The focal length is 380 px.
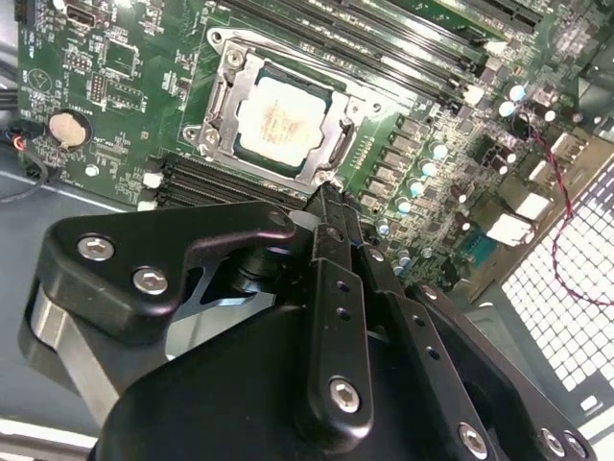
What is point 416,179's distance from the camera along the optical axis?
9.40 inches

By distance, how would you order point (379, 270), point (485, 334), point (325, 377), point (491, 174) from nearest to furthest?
1. point (325, 377)
2. point (379, 270)
3. point (485, 334)
4. point (491, 174)

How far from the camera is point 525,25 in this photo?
184 millimetres

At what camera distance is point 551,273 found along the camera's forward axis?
0.684ft

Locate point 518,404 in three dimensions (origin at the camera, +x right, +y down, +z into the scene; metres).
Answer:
(0.048, 0.039, 0.084)

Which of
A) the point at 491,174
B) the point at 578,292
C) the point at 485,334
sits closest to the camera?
the point at 578,292

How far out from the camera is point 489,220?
0.759ft

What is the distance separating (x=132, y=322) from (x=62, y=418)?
10.1cm

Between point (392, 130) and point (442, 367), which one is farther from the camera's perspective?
point (392, 130)

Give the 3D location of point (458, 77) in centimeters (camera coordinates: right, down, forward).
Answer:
(8.1, -8.0, 20.1)

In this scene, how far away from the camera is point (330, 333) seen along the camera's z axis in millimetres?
74

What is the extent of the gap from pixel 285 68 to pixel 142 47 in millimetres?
76

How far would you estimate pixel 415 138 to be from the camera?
225 millimetres

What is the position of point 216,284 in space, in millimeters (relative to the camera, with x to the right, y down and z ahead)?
(-24, 15, 104)

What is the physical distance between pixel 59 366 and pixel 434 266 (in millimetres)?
248

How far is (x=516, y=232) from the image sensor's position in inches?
8.95

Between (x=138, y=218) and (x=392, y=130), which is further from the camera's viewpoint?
(x=392, y=130)

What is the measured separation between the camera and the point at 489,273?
0.822ft

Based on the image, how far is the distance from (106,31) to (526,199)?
0.246 meters

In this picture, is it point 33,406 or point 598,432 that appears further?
point 598,432

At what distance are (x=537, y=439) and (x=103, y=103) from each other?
24.1cm

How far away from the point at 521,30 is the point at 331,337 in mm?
194

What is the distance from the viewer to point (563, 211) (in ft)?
0.696
